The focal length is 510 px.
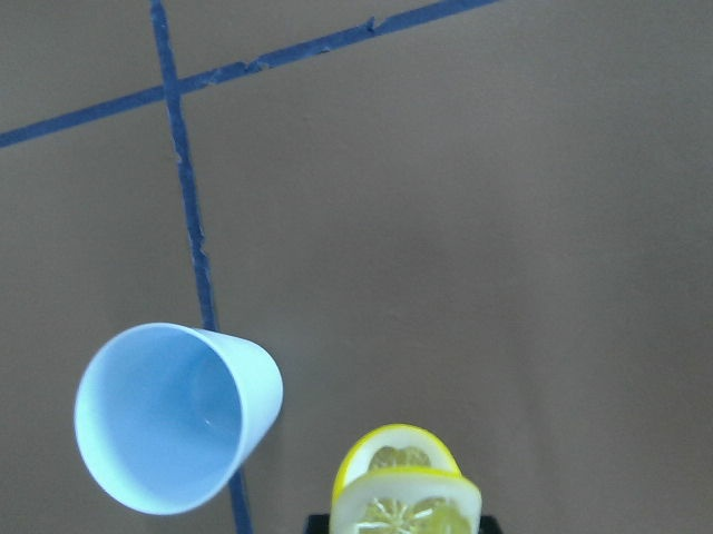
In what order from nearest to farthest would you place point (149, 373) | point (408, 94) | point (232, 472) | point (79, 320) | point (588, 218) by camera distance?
point (232, 472)
point (149, 373)
point (588, 218)
point (408, 94)
point (79, 320)

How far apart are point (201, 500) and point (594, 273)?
21.6 centimetres

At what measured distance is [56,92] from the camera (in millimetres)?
334

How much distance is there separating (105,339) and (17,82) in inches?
7.23

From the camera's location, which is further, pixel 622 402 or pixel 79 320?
pixel 79 320

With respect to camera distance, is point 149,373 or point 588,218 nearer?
point 149,373

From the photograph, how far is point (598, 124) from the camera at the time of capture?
275 millimetres

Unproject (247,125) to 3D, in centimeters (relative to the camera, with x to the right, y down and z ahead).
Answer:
(-6.6, -8.4, 30.9)

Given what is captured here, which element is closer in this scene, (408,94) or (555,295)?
(555,295)

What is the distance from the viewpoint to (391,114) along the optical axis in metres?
0.295

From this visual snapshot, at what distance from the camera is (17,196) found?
0.331 metres

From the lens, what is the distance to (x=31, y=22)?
0.342 metres

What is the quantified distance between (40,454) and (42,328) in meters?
0.076

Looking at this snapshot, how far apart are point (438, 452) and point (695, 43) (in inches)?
10.29

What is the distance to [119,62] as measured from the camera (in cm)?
32.8

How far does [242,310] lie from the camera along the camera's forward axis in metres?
0.299

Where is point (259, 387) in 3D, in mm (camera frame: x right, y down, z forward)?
(-45, 56, 234)

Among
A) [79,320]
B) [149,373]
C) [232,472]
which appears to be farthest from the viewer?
[79,320]

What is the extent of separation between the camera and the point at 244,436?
0.674 feet

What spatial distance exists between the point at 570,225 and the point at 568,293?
0.118 ft

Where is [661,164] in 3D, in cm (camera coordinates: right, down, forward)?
(15.8, -5.3, 26.8)

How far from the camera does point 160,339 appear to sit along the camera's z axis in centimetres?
24.1

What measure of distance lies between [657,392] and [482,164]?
147mm
